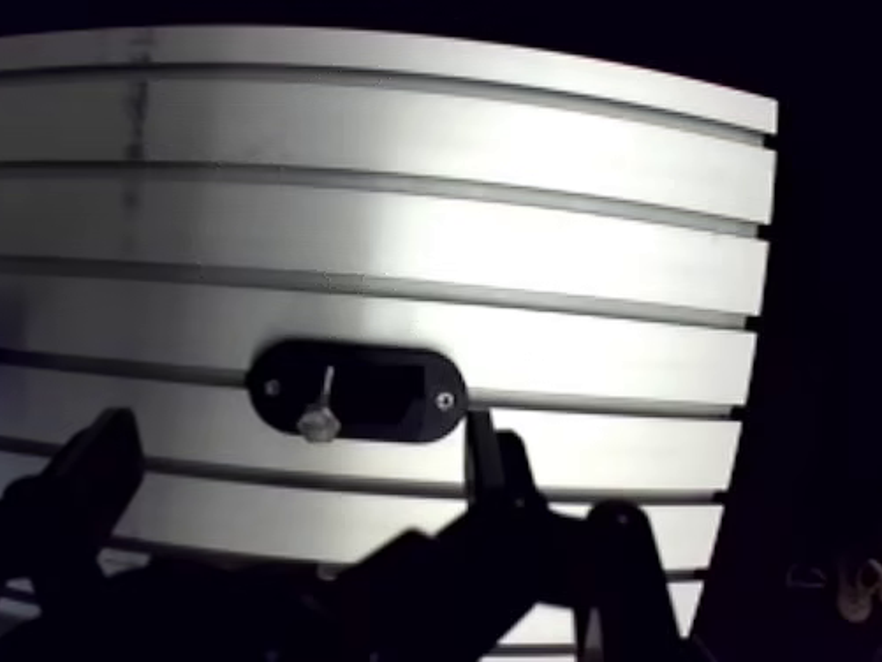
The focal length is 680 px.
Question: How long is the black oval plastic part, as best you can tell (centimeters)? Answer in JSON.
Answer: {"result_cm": 10.5}

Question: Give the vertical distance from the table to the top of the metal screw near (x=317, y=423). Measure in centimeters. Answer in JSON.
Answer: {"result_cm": 5.4}

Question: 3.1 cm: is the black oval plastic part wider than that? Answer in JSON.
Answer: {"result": true}

